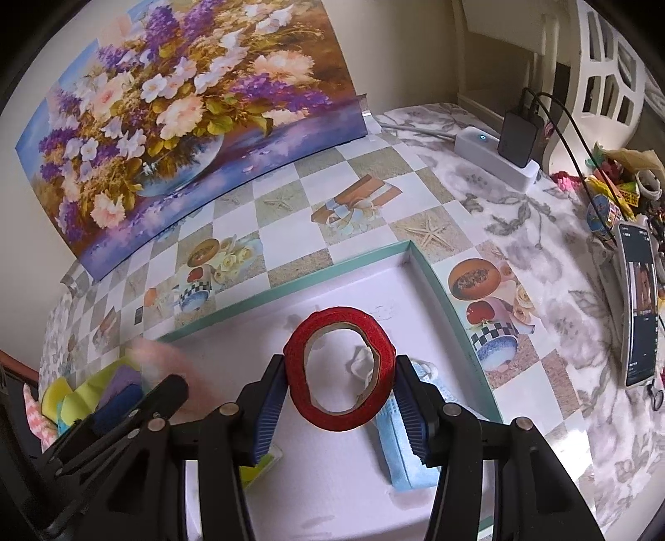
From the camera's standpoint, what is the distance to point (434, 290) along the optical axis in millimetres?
188

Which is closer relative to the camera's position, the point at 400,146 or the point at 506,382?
the point at 506,382

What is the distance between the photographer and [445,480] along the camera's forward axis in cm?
4.8

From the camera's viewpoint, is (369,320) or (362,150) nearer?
(369,320)

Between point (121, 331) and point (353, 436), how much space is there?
0.353m

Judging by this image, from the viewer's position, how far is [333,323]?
0.120 m

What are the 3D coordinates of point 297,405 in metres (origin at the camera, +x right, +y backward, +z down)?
(-0.018, -0.108, 0.051)

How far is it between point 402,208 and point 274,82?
0.247m

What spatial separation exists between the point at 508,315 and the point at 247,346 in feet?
0.769

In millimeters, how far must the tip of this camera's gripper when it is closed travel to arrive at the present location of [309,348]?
20

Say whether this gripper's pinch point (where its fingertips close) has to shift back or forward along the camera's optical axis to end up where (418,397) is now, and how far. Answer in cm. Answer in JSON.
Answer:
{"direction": "back", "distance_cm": 4.4}

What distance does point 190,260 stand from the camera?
0.294 meters

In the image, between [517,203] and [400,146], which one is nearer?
[517,203]

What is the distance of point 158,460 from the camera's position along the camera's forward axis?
0.049 metres

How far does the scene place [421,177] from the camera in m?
0.270

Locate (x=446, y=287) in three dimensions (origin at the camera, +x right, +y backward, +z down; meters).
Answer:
(0.095, -0.208, -0.005)

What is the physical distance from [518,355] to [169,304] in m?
0.376

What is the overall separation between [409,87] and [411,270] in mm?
394

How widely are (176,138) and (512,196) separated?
17.66 inches

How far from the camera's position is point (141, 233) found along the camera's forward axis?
1.100ft

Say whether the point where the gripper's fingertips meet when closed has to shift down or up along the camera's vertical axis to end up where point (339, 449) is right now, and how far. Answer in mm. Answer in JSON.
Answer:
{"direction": "down", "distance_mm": 81}

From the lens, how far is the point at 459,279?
0.208 metres

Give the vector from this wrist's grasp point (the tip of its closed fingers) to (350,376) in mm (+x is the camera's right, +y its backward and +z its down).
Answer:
(9, -61, 28)

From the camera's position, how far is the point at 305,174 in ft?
1.026

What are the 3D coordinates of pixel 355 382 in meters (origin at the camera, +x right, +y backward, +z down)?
(0.014, -0.187, 0.068)

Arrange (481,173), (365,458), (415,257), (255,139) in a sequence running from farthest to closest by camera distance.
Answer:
(255,139), (481,173), (415,257), (365,458)

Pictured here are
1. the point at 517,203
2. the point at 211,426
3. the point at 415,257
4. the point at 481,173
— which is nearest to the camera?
the point at 211,426
